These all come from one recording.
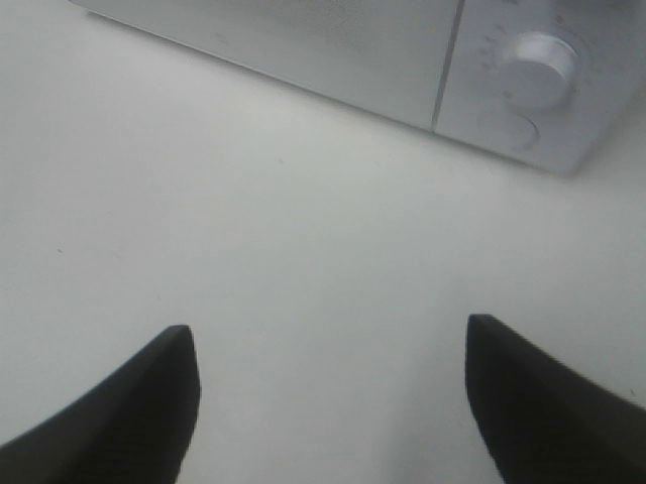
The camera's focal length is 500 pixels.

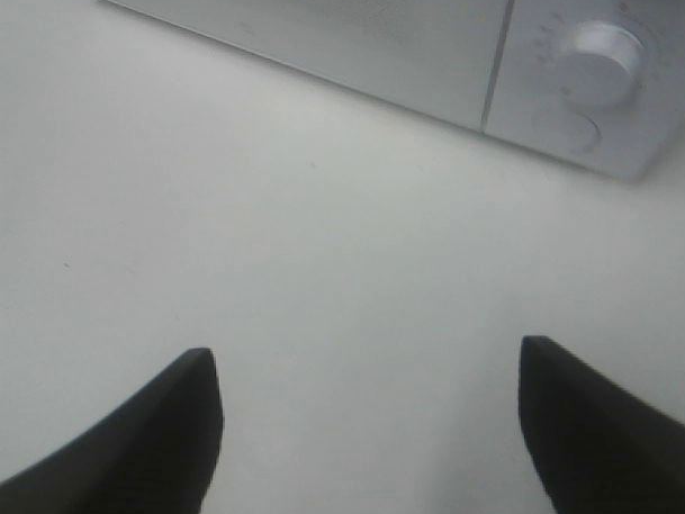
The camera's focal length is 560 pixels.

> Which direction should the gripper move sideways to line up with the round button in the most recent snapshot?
right
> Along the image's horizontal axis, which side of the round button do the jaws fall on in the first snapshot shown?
left
